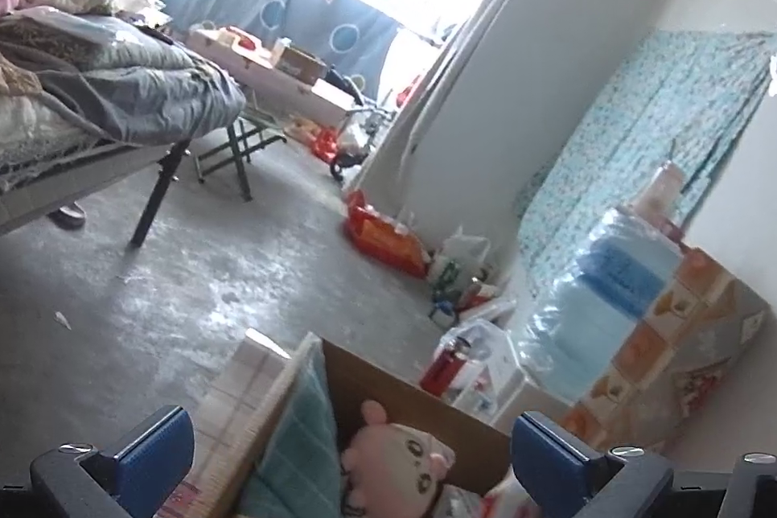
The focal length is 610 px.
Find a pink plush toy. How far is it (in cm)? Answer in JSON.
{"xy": [397, 467], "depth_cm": 48.4}
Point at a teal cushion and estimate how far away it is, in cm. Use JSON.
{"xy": [294, 489], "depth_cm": 44.7}
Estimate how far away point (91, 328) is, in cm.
115.3
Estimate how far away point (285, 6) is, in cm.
361.3
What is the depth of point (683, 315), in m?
0.886
